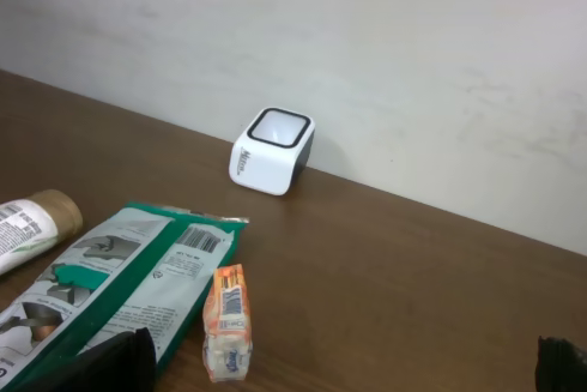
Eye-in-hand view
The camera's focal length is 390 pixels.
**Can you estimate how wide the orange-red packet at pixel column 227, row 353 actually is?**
Around 31 mm across.

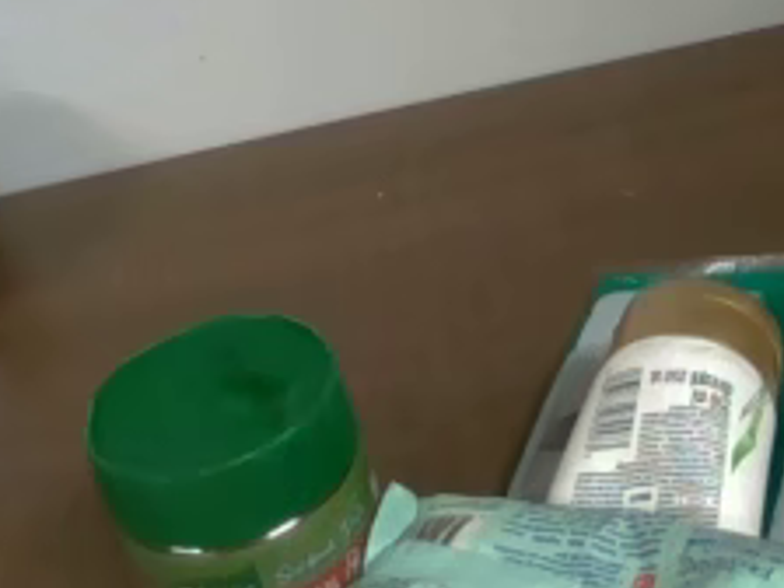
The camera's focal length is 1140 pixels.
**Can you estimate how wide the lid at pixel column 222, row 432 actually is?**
Around 61 mm across.

